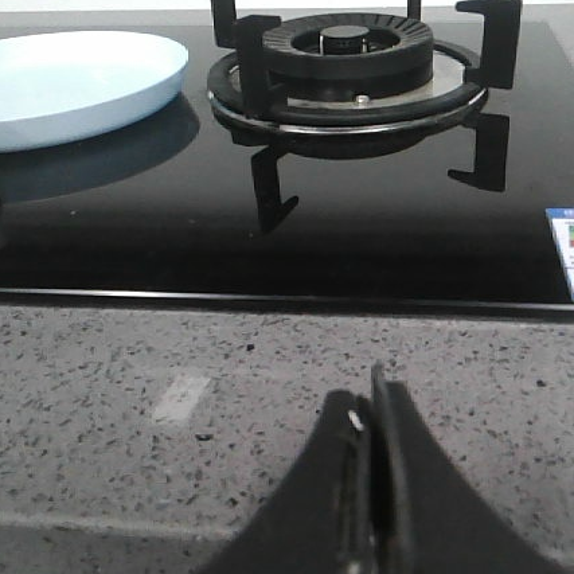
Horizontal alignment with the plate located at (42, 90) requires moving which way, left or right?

left

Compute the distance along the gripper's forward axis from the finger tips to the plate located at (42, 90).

0.343m

